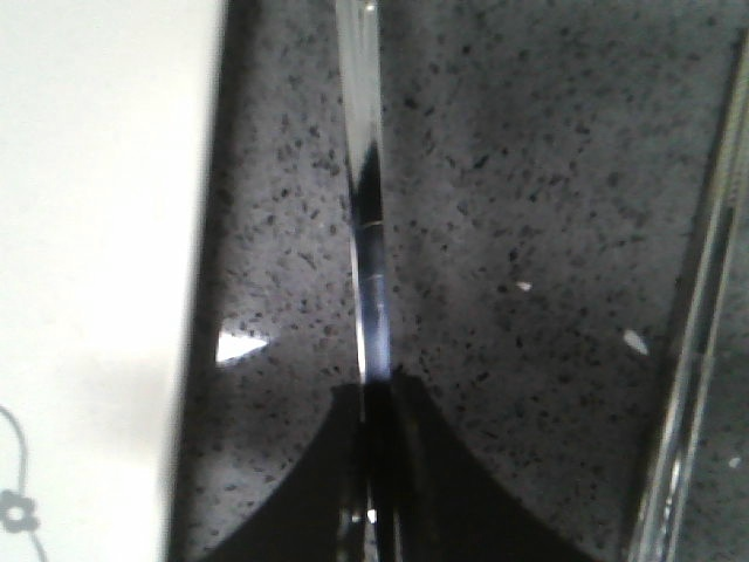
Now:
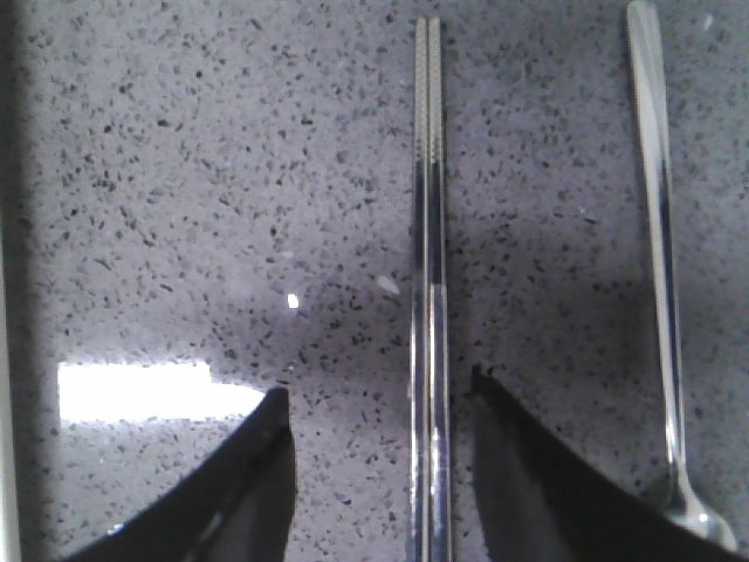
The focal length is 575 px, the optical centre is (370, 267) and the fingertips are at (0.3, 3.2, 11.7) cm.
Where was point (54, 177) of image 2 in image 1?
[269, 146]
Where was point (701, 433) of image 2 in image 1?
out of view
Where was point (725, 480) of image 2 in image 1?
out of view
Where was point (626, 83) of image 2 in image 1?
out of view
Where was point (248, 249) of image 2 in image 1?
[479, 272]
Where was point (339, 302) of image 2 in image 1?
[575, 353]
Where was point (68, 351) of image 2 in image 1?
[249, 355]
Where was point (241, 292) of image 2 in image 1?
[461, 320]
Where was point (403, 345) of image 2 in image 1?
[640, 417]
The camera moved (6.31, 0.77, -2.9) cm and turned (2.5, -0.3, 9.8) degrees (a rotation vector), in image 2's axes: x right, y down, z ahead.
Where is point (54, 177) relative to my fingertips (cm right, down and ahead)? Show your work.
In image 1: (269, 146)
Lens distortion: small
With the camera's turn undone = (269, 146) rotated by (-2.5, 0.3, -9.8) degrees = (256, 190)
Parallax in x = 256 − 54 = 202 px
Pixels from centre = 256 − 370 = -114 px
Depth = (focal length × move right − pixels from centre × move ahead) ÷ parallax = (575 × 6.31 − (-114) × (-2.9)) ÷ 202 = (3628.25 − 330.6) ÷ 202 = 3297.65 ÷ 202 = 16.3 cm
Right of the camera = (x − centre x) × depth ÷ focal length = (54 − 370) × 16.3 ÷ 575 = -9.0 cm
Down from the camera = (y − centre y) × depth ÷ focal length = (177 − 267) × 16.3 ÷ 575 = -2.6 cm
Offset = (right, down, depth) − fingertips = (-9.0, -2.6, 16.3) − (0.3, 3.2, 11.7) = (-9.3, -5.8, 4.6) cm
Would closing now pinch that exact spot? no
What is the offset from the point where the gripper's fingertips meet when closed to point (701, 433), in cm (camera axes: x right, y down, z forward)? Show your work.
In image 1: out of view, so can't triangulate
Depth by eye ≈ 17.2 cm
Right of the camera = (x − centre x) × depth ÷ focal length = (701 − 370) × 17.2 ÷ 575 = 9.9 cm
Down from the camera = (y − centre y) × depth ÷ focal length = (433 − 267) × 17.2 ÷ 575 = 5.0 cm
Offset = (right, down, depth) − fingertips = (9.9, 5.0, 17.2) − (0.3, 3.2, 11.7) = (9.6, 1.8, 5.5) cm
Would closing now pinch that exact spot? no
